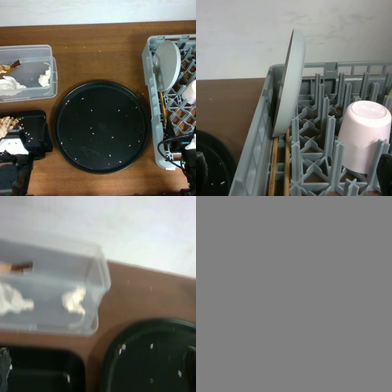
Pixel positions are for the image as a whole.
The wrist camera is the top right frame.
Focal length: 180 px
Projected onto the approach axis, the distance from the fingertips to the grey plate at (289, 82) comes to 14.1 cm.
Projected onto the approach axis, the distance from the fingertips to the pink cup at (364, 136) comes to 11.0 cm.
Projected onto the approach axis, the distance from the fingertips to the grey rack at (258, 152) comes to 10.5 cm.
To line up with the grey rack at (258, 152), the gripper must shift left.
Relative to my fingers, the pink cup at (364, 136) is on my right.
